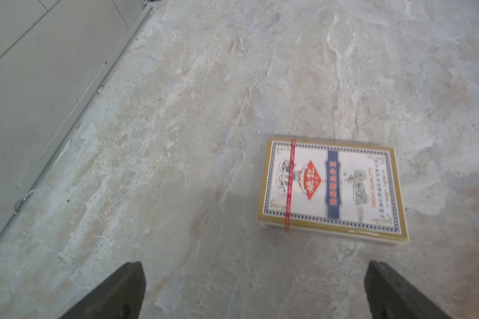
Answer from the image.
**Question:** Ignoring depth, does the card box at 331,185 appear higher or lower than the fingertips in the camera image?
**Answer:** Higher.

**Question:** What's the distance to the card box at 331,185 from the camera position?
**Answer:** 153 millimetres.

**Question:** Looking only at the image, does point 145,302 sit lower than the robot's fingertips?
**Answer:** Yes.

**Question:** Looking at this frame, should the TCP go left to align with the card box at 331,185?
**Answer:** No.

